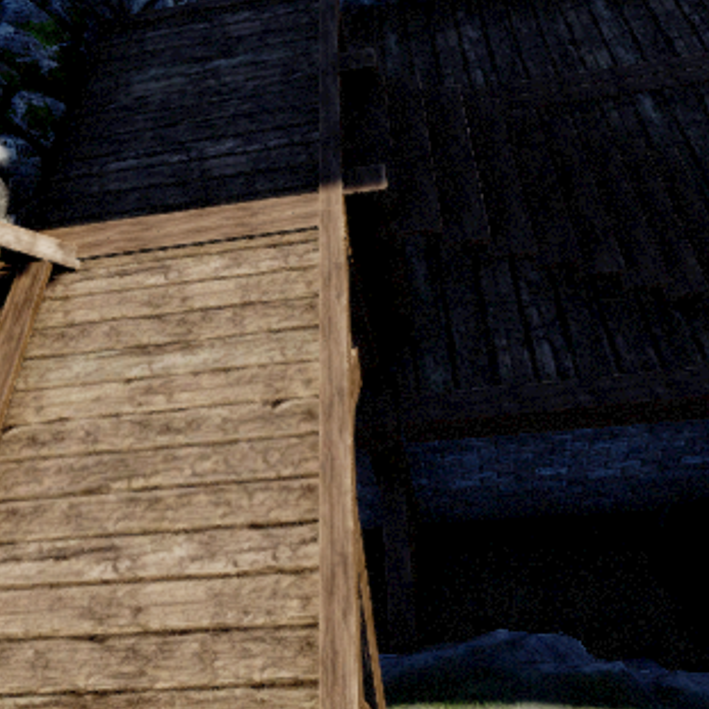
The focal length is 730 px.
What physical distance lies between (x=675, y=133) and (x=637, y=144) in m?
0.89

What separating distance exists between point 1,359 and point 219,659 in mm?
2248

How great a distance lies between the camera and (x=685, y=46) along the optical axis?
26.4 ft

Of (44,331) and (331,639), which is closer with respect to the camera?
(331,639)

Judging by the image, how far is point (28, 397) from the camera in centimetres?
444

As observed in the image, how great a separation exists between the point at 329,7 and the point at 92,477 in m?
4.42

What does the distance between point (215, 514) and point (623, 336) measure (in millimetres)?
3961

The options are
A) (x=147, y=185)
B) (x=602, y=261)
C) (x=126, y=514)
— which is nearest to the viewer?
(x=126, y=514)

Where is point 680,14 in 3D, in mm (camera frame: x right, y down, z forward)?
(3902, -4087, 8359)

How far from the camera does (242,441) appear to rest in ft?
13.4

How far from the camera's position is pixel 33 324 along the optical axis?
4.64 m

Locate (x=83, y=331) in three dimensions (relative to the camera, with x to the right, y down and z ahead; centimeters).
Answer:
(-175, -17, 464)

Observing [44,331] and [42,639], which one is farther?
[44,331]

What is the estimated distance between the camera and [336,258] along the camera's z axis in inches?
180

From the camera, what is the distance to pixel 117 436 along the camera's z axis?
166 inches

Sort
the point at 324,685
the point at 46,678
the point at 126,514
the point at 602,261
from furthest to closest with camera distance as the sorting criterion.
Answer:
the point at 602,261 > the point at 126,514 > the point at 46,678 > the point at 324,685

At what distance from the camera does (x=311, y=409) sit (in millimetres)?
4106

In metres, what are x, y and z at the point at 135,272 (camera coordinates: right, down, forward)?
(-1.49, -0.57, 4.84)

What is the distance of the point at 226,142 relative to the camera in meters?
5.39

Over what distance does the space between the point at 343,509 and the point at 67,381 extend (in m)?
1.92

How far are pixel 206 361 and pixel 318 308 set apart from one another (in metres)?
0.73

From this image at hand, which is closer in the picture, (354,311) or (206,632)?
(206,632)

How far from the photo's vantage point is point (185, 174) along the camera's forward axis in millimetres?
5277
